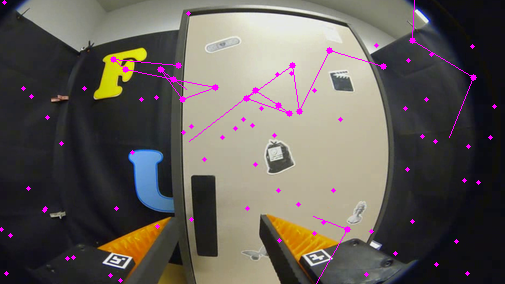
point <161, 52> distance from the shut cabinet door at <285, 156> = 78cm.
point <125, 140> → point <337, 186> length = 74cm.
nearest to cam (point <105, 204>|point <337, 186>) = Point <337, 186>.
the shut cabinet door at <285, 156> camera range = 24cm.
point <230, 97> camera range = 24cm.
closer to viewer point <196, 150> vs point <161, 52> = Point <196, 150>.
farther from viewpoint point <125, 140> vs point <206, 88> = Point <125, 140>.
